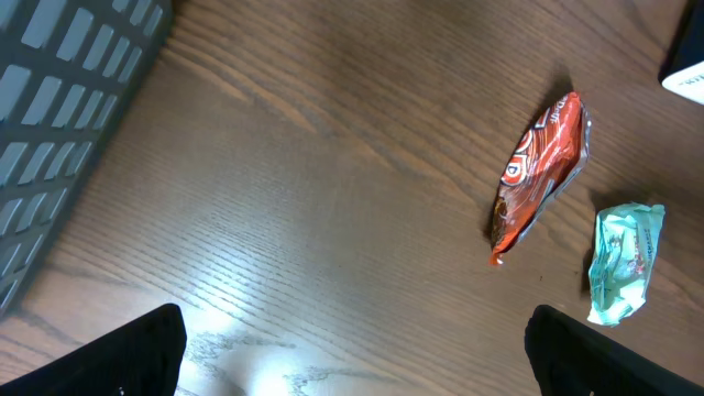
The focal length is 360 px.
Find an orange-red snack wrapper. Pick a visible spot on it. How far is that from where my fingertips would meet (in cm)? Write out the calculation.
Where the fingertips would meet: at (351, 325), depth ≈ 9.5 cm
Orange-red snack wrapper: at (548, 160), depth ≈ 31.4 cm
Ahead = object depth − fingertip depth = 31.4 − 9.5 = 21.9 cm
Right of the fingertips ≈ 17.2 cm
Down from the fingertips ≈ -6.8 cm
Total distance = √(ahead² + right² + down²) = √(21.9² + 17.2² + (-6.8)²) = 28.7 cm
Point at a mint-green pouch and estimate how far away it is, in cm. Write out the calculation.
Pixel: (629, 223)
Edges: (614, 324), (632, 203)
Apparent span = √((632 − 614)² + (324 − 203)²) = 122 px
Actual span ≈ 11.0 cm
Distance = focal length × actual span / apparent span = 360 × 11.0 / 122 = 32.5 cm
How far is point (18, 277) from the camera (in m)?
0.276
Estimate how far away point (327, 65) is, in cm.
30.7
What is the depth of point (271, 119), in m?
0.306
